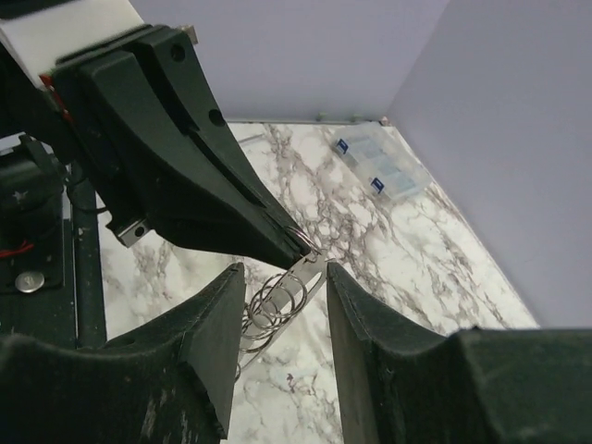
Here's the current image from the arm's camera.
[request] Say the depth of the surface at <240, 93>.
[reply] Roughly 77.7 centimetres.
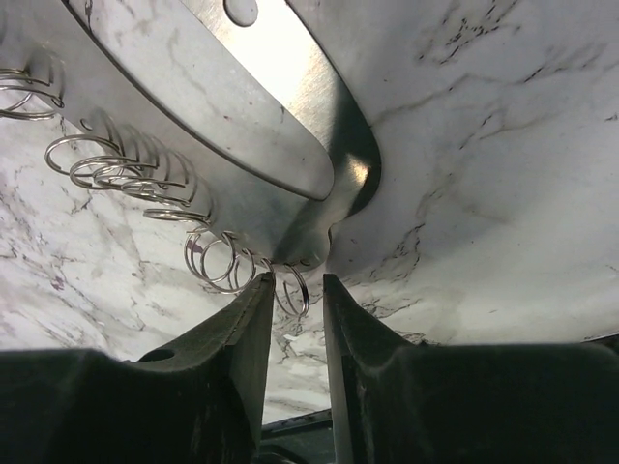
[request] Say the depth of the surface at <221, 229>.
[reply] Roughly 14.9 centimetres.
